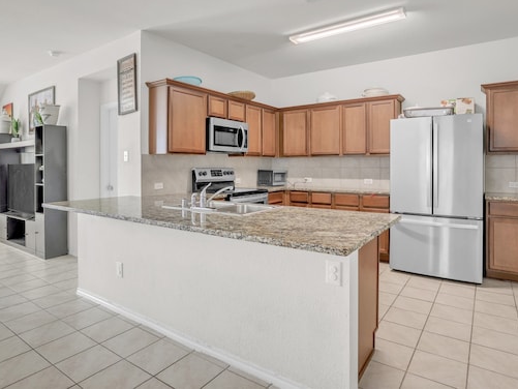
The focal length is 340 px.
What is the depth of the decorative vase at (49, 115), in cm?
470.9
